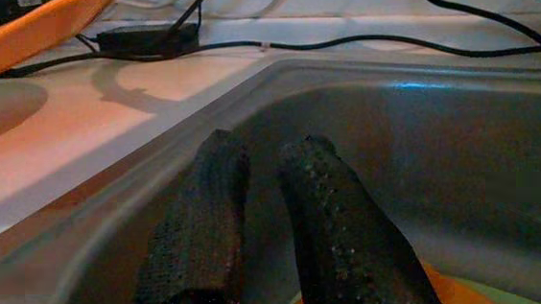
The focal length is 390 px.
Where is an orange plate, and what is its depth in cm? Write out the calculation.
Location: (58, 20)
Edge pixels: (19, 18), (36, 52)
Apparent span = sqrt((36 - 19)^2 + (52 - 18)^2) = 38 px
Actual span: about 2.0 cm
Distance from the camera = focal length * actual span / apparent span = 390 * 2.0 / 38 = 20.5 cm
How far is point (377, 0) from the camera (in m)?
0.42
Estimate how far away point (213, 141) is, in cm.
9.9
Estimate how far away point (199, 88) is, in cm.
37.0
